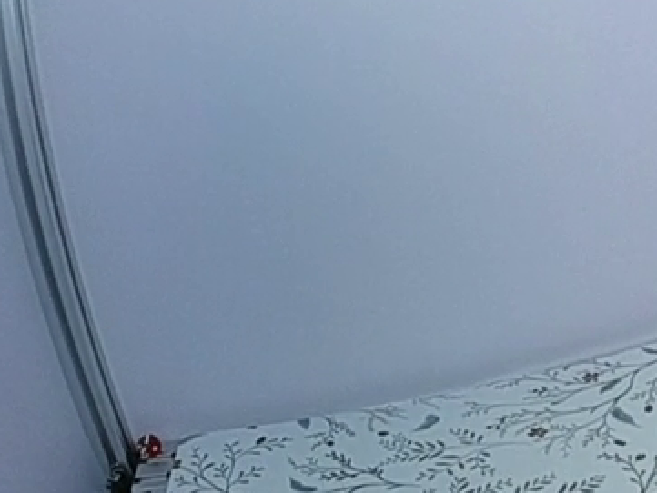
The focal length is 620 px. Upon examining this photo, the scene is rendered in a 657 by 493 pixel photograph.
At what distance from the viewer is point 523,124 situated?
49.6 cm

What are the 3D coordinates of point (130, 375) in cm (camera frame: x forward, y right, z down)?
(53.3, -17.9, 11.6)

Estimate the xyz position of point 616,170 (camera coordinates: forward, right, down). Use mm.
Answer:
(513, 257, -68)

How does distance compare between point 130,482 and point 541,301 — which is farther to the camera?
point 541,301

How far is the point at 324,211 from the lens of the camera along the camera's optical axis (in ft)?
1.656

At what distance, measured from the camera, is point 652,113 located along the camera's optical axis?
50.1cm

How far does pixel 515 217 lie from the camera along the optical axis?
51.8 cm

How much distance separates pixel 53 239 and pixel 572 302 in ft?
1.506

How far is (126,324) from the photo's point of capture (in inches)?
20.40

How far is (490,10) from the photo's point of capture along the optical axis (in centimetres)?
46.8

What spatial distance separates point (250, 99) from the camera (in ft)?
1.562

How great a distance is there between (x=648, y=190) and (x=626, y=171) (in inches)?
1.23

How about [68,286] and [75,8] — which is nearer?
[75,8]

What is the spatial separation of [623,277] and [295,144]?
329 mm

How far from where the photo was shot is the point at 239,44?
1.520 ft

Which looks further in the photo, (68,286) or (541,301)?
(541,301)

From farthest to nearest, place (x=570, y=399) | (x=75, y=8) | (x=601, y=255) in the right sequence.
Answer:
(x=601, y=255) → (x=570, y=399) → (x=75, y=8)

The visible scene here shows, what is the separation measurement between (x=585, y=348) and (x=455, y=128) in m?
0.250

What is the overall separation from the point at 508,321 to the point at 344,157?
0.691ft

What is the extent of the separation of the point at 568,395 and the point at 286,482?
24.5 cm

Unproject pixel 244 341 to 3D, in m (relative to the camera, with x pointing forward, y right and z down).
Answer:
(0.530, -0.073, 0.082)

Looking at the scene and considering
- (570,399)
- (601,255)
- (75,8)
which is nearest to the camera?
(75,8)

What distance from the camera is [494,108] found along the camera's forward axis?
49.1cm
